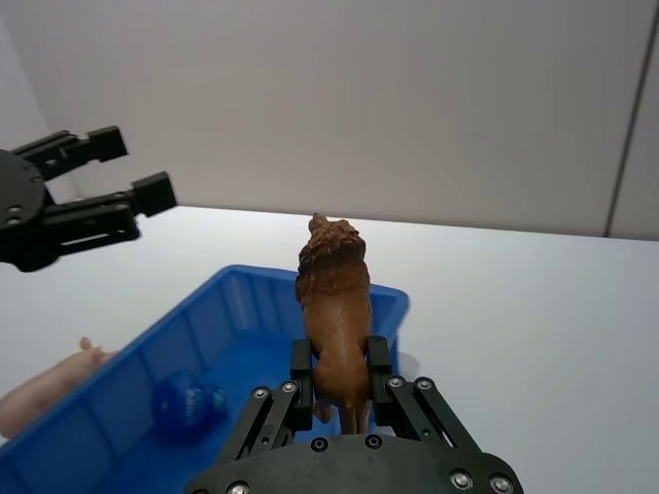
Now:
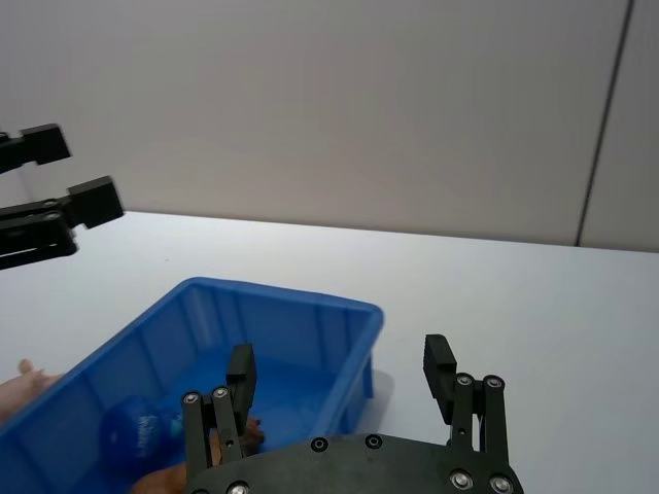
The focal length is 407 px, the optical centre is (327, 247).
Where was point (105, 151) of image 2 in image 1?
[146, 148]
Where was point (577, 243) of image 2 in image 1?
[606, 234]
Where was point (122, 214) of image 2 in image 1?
[174, 205]
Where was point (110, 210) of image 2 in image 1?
[165, 201]
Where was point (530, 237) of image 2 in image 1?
[558, 228]
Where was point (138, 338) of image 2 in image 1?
[184, 318]
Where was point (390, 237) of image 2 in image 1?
[417, 228]
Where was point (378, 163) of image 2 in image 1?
[405, 156]
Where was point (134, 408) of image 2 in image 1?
[181, 381]
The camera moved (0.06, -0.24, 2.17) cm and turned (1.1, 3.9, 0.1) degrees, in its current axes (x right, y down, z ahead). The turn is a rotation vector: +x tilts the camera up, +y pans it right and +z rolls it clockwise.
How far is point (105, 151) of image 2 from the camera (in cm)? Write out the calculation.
Match in image 1: (146, 148)
Lens distortion: small
Without the rotation = (146, 148) rotated by (-1.1, -3.9, -0.1) degrees = (112, 153)
Disparity in x = 112 − 105 = 7 px, too small to triangulate
Depth ≈ 67.0 cm
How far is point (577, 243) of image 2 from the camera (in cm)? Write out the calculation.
Match in image 1: (606, 234)
Lens distortion: small
Without the rotation = (606, 234) rotated by (-1.1, -3.9, -0.1) degrees = (567, 242)
Disparity in x = 567 − 577 = -10 px
Pixels from centre = 567 − 327 = 240 px
Depth = (focal length × move right − pixels from centre × move ahead) / disparity = (407 × 0.06 − 240 × 2.17) / (-10) = (24.42 − 520.8) / (-10) = -496.38 / (-10) = 49.6 cm
